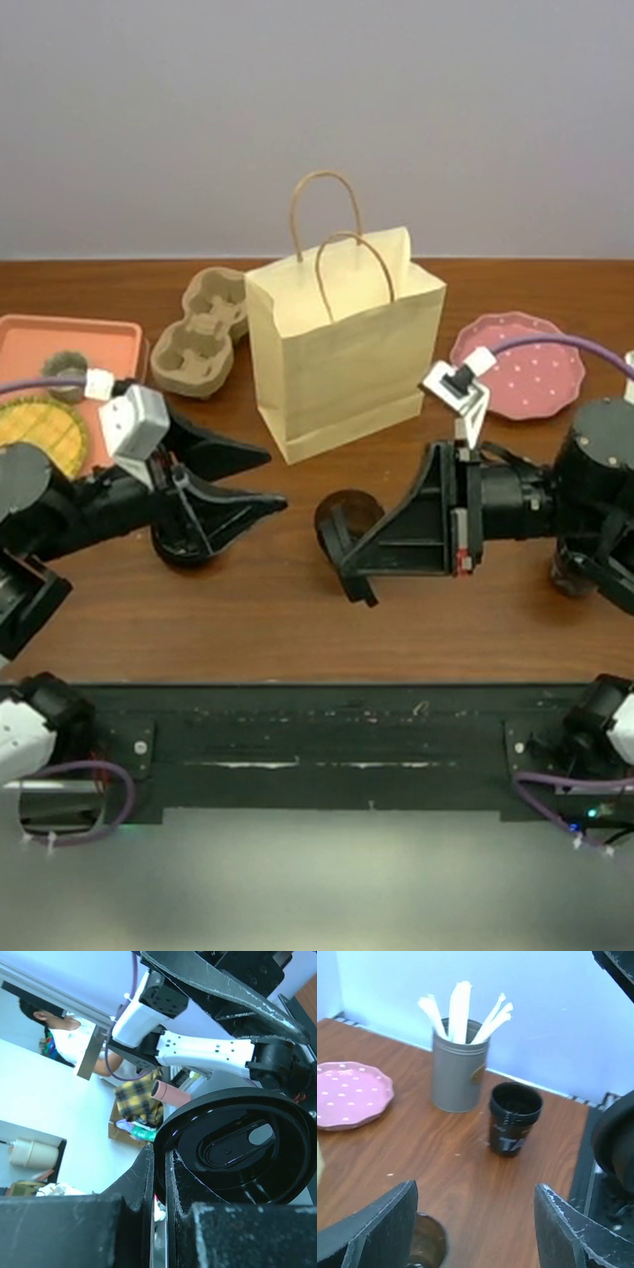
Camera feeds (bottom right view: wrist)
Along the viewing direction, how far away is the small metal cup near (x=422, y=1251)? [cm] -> 45.7 cm
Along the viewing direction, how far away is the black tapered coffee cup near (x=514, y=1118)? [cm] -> 54.7 cm
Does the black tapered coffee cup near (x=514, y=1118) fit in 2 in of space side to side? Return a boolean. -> False
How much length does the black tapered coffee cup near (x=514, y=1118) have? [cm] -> 13.2 cm
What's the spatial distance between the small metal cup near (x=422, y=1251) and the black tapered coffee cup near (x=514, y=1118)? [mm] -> 239 mm
